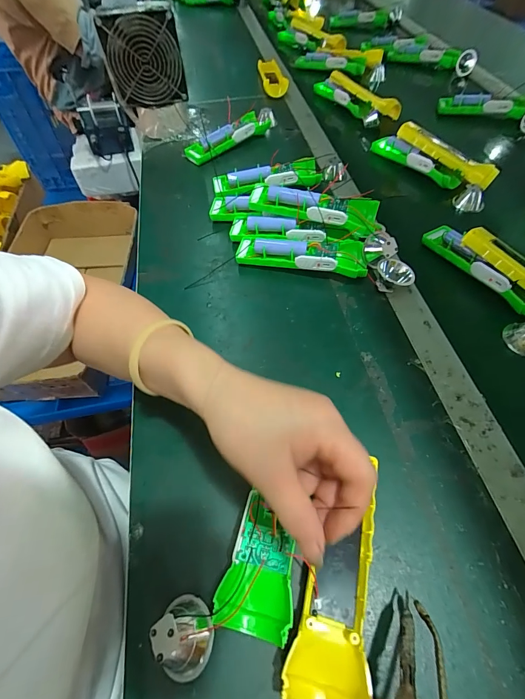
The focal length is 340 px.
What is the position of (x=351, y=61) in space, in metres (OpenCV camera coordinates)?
(0.205, -0.666, 0.781)

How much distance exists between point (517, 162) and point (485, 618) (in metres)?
0.78

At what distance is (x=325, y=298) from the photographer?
15.98 inches

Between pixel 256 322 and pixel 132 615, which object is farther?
pixel 256 322

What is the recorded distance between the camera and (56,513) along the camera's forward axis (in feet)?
0.65

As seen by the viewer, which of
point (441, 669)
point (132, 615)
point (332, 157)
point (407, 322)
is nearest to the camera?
point (441, 669)

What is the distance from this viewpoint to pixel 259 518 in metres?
0.25

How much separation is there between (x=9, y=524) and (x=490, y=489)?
0.34 metres

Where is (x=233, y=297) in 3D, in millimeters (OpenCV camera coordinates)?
(-35, -64, 413)

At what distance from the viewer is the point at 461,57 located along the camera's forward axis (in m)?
0.76

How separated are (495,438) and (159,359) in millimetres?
302

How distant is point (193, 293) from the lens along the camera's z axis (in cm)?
41.9

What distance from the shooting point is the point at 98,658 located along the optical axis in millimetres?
248

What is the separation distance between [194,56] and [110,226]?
50.3 cm

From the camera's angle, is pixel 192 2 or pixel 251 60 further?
pixel 192 2

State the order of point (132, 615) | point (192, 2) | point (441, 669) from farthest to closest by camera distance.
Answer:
point (192, 2)
point (132, 615)
point (441, 669)

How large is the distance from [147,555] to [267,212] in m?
0.40

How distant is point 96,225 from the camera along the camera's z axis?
747 millimetres

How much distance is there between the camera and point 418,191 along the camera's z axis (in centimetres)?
57.3

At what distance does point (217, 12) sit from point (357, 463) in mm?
1479

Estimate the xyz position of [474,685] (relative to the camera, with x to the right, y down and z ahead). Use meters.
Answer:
(0.138, 0.219, 0.220)

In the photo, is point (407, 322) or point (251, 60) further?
point (251, 60)

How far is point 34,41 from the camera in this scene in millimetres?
921
